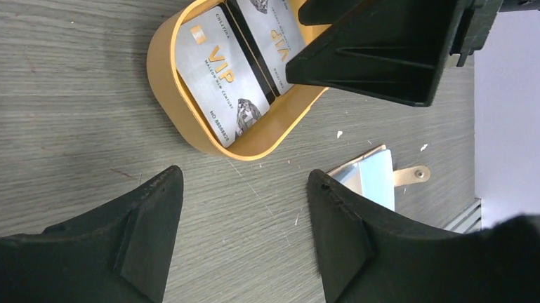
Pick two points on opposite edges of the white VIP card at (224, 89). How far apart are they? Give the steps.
True span ≈ 8.4 cm
Endpoints: (190, 20), (245, 130)
Span in the image = √((245 - 190)² + (130 - 20)²) = 123 px
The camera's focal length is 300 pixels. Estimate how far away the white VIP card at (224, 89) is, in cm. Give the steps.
Depth = focal length × true span / span in the image = 300 × 8.4 / 123 = 20.5 cm
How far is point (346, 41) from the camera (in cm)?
16.0
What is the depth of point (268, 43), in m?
0.244
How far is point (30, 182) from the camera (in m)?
0.152
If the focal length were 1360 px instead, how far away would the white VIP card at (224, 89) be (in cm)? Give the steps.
Depth = focal length × true span / span in the image = 1360 × 8.4 / 123 = 92.9 cm
